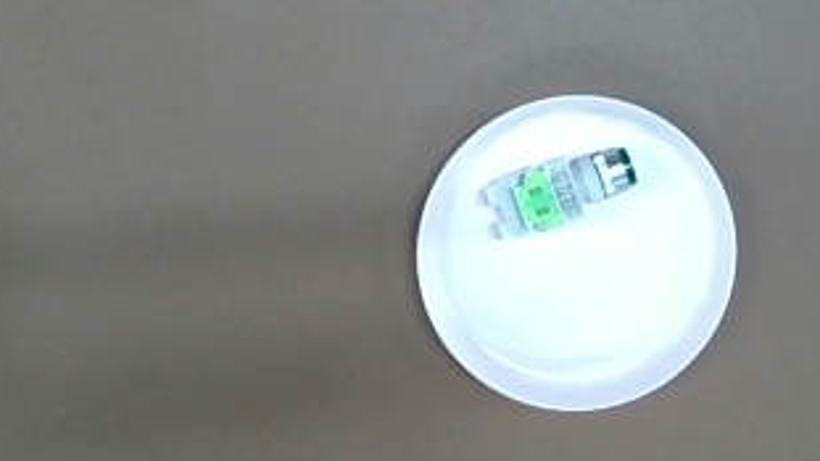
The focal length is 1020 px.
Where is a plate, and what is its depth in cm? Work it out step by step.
Position in the image: (578, 317)
Opposite edges: (464, 366), (689, 140)
Apparent size = sqrt((689 - 464)^2 + (366 - 140)^2) = 319 px
Actual size: about 18.6 cm
Depth = focal length * actual size / apparent size = 1020 * 18.6 / 319 = 59.5 cm
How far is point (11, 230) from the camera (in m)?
0.61
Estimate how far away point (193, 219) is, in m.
0.60
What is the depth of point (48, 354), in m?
0.61
